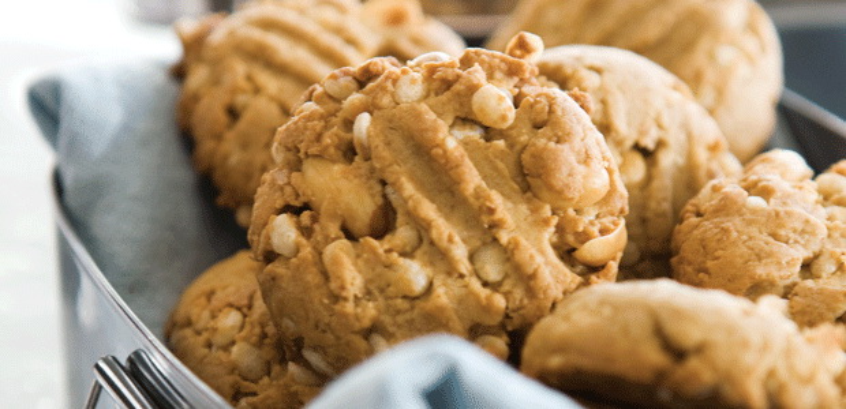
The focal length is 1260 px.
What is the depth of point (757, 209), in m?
0.229
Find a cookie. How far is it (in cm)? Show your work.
Pixel: (431, 205)
Endpoints: (257, 256), (609, 150)
Size in pixels = sqrt((609 - 257)^2 + (256 - 150)^2) = 368 px
Actual size: about 6.2 cm
Distance from the camera = focal length * actual size / size in pixels = 1260 * 6.2 / 368 = 21.2 cm
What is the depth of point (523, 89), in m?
0.219
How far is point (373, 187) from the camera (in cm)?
21.4
